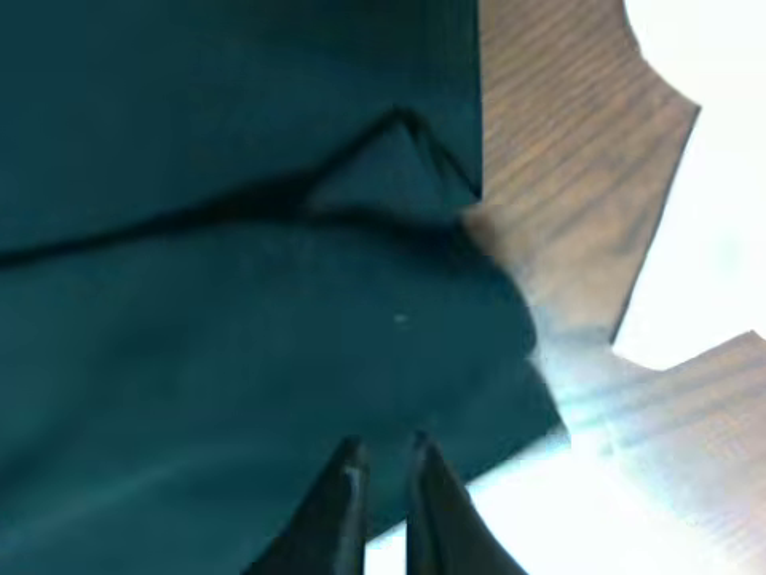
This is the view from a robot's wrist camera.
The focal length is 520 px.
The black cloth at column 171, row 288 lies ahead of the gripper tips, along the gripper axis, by 144 millimetres.
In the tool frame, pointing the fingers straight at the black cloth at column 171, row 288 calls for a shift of 101 millimetres left and 29 millimetres down.
